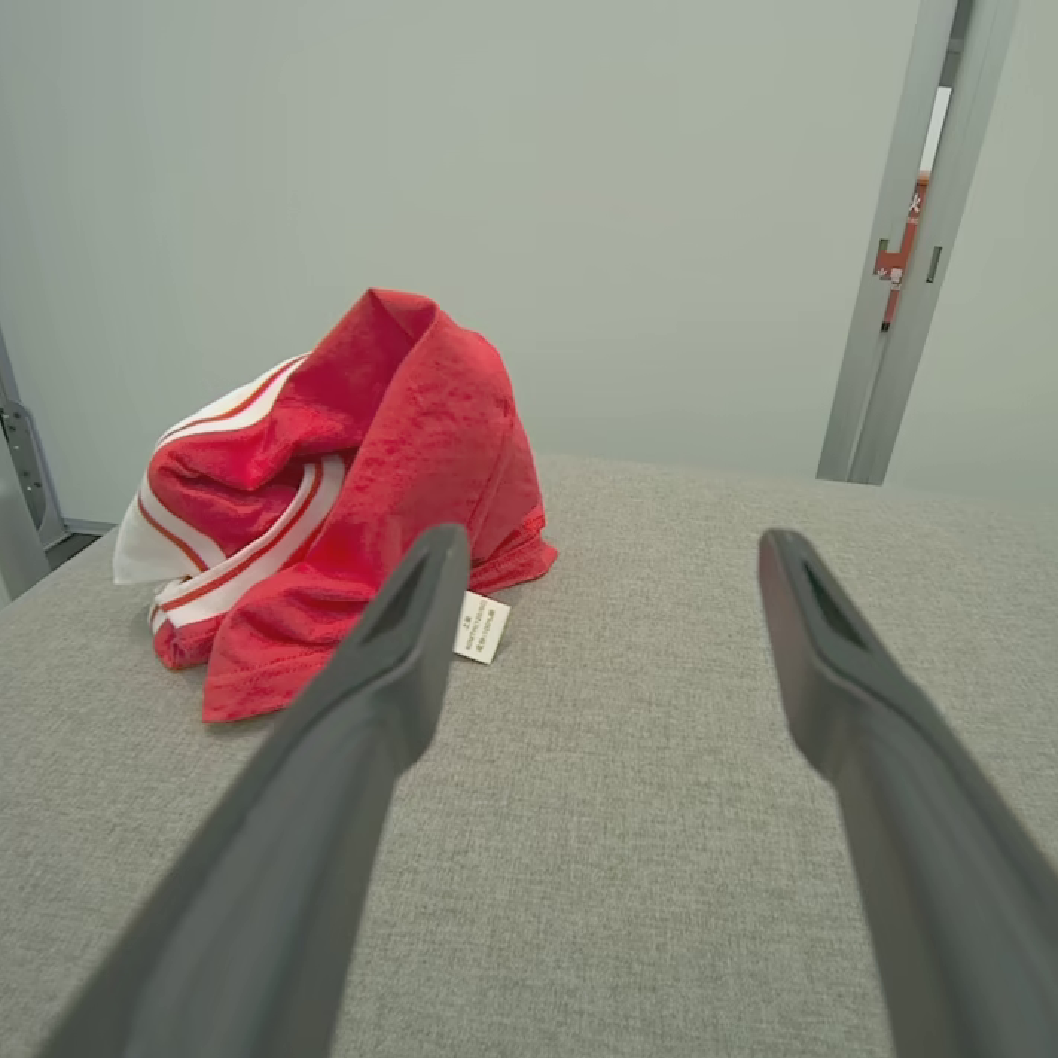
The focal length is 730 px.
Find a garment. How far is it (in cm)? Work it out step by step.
Location: (345, 491)
Endpoints: (165, 581), (515, 402)
Apparent span = √((515 - 165)² + (581 - 402)²) = 393 px
Physical span ≈ 16.5 cm
Distance from the camera = focal length · physical span / apparent span = 730 · 16.5 / 393 = 30.6 cm
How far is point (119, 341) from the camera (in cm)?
83.1
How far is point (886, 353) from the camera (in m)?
0.758
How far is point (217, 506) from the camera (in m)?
0.286
